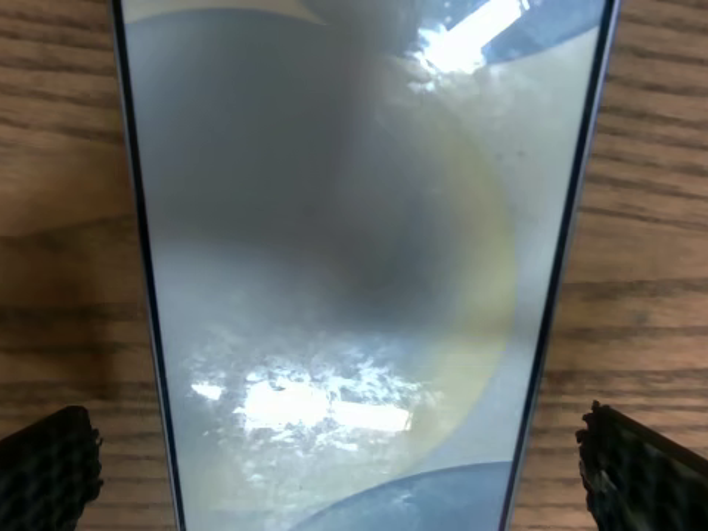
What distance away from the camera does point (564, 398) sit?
0.11 m

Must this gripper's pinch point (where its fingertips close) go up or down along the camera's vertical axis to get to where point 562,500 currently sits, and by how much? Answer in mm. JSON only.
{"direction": "down", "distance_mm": 25}

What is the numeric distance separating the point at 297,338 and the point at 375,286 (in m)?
0.02

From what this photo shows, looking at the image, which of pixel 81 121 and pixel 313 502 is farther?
pixel 313 502

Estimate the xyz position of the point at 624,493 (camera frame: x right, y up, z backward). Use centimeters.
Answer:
(4.3, -3.6, -7.8)

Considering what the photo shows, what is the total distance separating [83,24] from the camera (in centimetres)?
7.5

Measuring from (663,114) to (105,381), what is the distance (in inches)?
4.74

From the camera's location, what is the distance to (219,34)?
7.1cm

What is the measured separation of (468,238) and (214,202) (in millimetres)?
43

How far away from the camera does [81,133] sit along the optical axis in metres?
0.08

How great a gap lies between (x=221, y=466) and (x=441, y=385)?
47 millimetres

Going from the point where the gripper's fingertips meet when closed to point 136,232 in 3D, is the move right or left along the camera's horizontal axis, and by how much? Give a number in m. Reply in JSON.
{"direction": "left", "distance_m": 0.035}

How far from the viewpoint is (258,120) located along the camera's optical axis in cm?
7.5

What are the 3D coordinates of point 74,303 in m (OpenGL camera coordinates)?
(-0.056, -0.008, -0.092)

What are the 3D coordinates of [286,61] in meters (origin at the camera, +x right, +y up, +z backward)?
(-0.010, 0.031, -0.072)

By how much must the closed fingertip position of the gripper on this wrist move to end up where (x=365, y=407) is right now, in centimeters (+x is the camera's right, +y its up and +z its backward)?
(0.8, 0.6, 0.2)

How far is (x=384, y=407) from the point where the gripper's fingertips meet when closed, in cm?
1.4

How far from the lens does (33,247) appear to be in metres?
0.09

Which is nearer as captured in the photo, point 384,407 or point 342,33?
point 342,33

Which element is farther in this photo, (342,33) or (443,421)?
(443,421)

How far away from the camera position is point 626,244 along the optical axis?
0.10 metres

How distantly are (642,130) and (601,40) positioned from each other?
19 mm

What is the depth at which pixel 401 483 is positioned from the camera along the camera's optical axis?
0.329 ft

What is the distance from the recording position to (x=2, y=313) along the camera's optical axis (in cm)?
9.2

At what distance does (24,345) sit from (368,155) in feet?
0.26
